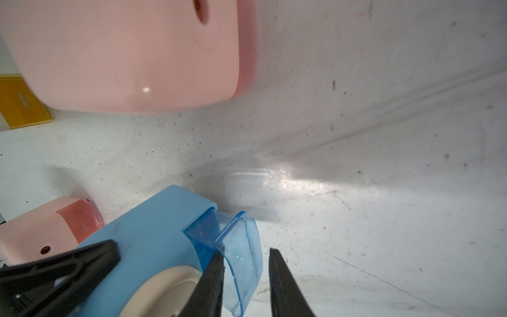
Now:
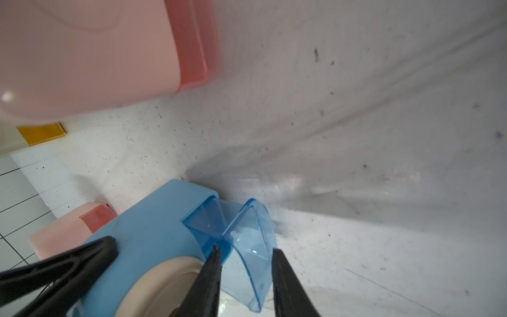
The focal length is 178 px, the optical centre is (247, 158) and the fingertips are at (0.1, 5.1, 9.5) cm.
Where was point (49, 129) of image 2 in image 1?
[29, 113]
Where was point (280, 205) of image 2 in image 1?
[285, 202]
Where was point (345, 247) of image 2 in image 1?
[336, 238]
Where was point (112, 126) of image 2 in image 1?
[118, 118]
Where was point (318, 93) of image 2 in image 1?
[330, 114]
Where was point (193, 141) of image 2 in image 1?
[210, 141]
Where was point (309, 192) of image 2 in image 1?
[313, 191]
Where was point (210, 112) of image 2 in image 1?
[234, 117]
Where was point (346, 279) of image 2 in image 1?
[333, 266]
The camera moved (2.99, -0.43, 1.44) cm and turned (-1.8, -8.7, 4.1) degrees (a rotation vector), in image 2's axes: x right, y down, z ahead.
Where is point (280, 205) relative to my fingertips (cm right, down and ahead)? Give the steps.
Same point in image 1: (285, 202)
Lens distortion: small
Corrected for the turn = (285, 202) rotated by (1.8, 8.7, -4.1) degrees = (317, 194)
Disparity in x = 317 − 280 = 37 px
Pixels from centre = 317 − 247 = 70 px
Depth = (focal length × move right − pixels from centre × move ahead) ÷ disparity = (178 × 2.99 − 70 × 1.44) ÷ 37 = (532.22 − 100.8) ÷ 37 = 431.42 ÷ 37 = 11.7 cm
Right of the camera ≈ 2.1 cm
Down from the camera ≈ 2.8 cm
Offset = (right, down, depth) − fingertips = (2.1, 2.8, 11.7) − (0.1, 5.1, 9.5) = (2.0, -2.3, 2.2) cm
Between the fingers? no
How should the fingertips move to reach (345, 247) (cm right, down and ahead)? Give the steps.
Same point in image 1: (336, 238)
Lens distortion: small
Corrected for the turn = (336, 238) rotated by (1.8, 8.7, -4.1) degrees = (377, 231)
Disparity in x = 377 − 345 = 32 px
Pixels from centre = 377 − 247 = 130 px
Depth = (focal length × move right − pixels from centre × move ahead) ÷ disparity = (178 × 2.99 − 130 × 1.44) ÷ 32 = (532.22 − 187.2) ÷ 32 = 345.02 ÷ 32 = 10.8 cm
Right of the camera ≈ 6.0 cm
Down from the camera ≈ 5.1 cm
Offset = (right, down, depth) − fingertips = (6.0, 5.1, 10.8) − (0.1, 5.1, 9.5) = (5.9, 0.0, 1.3) cm
Between the fingers? no
